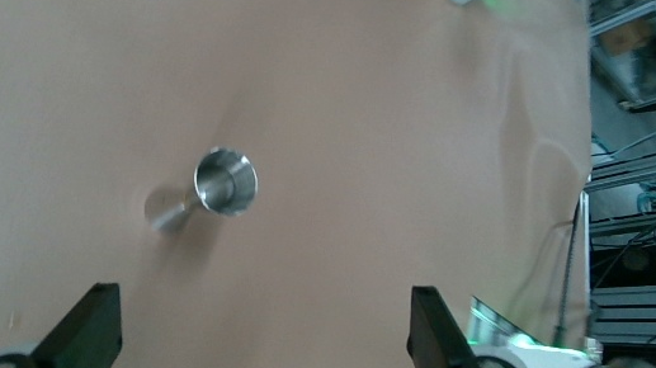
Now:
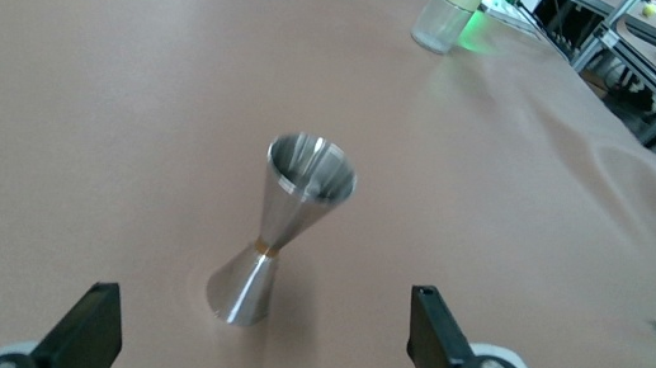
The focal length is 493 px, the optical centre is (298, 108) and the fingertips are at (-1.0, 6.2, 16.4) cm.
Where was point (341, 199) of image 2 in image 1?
[237, 211]
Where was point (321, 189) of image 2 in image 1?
[225, 199]
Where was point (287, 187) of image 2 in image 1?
[200, 193]
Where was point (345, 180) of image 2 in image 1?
[247, 193]
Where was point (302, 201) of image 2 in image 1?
[209, 206]
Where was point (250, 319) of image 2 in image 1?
[168, 231]
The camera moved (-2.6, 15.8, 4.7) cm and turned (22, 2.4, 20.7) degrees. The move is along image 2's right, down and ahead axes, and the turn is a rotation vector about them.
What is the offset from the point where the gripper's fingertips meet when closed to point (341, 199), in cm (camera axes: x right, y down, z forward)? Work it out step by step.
In image 1: (237, 211)
Lens distortion: small
With the camera's turn undone = (237, 211) rotated by (-22, -2.4, -20.7) degrees = (290, 458)
Parallax in y = 458 − 199 = 259 px
Pixels from centre = 458 − 108 = 350 px
Depth = (focal length × move down − pixels from centre × move ahead) / parallax = (493 × 15.8 − 350 × 4.7) / 259 = (7789.4 − 1645) / 259 = 6144.4 / 259 = 23.7 cm
Right of the camera = (x − centre x) × depth / focal length = (341 − 298) × 23.7 / 493 = 2.1 cm
Down from the camera = (y − centre y) × depth / focal length = (199 − 108) × 23.7 / 493 = 4.4 cm
From the fingertips = (right, down, depth) − fingertips = (2.1, 4.4, 23.7) − (-1.0, 6.2, 16.4) = (3.1, -1.8, 7.3) cm
Would the fingertips close on that exact spot? no
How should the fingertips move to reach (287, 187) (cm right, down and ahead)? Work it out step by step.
In image 1: (200, 193)
Lens distortion: small
With the camera's turn undone = (200, 193) rotated by (-22, -2.4, -20.7) degrees = (241, 453)
Parallax in y = 453 − 187 = 266 px
Pixels from centre = 453 − 108 = 345 px
Depth = (focal length × move down − pixels from centre × move ahead) / parallax = (493 × 15.8 − 345 × 4.7) / 266 = (7789.4 − 1621.5) / 266 = 6167.9 / 266 = 23.2 cm
Right of the camera = (x − centre x) × depth / focal length = (287 − 298) × 23.2 / 493 = -0.5 cm
Down from the camera = (y − centre y) × depth / focal length = (187 − 108) × 23.2 / 493 = 3.7 cm
From the fingertips = (right, down, depth) − fingertips = (-0.5, 3.7, 23.2) − (-1.0, 6.2, 16.4) = (0.5, -2.5, 6.8) cm
Would the fingertips close on that exact spot? no
